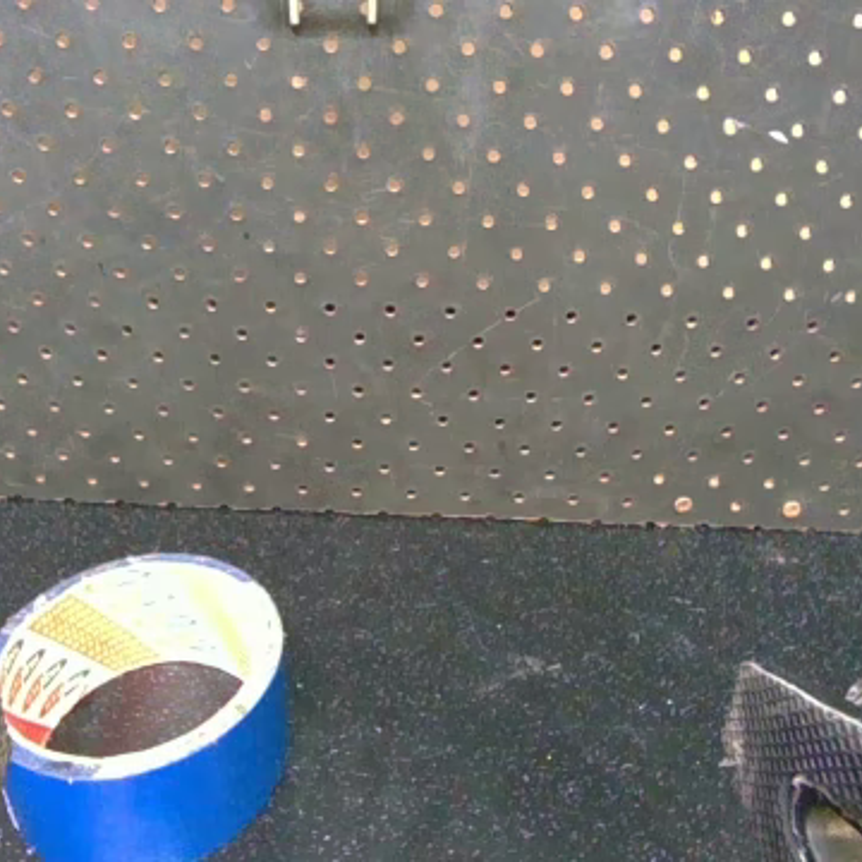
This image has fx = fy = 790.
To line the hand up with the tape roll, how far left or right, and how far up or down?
left: 5.8 cm, down: 11.4 cm
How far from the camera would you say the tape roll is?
roughly 21.3 cm
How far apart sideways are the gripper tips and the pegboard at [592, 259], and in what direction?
right: 8.7 cm
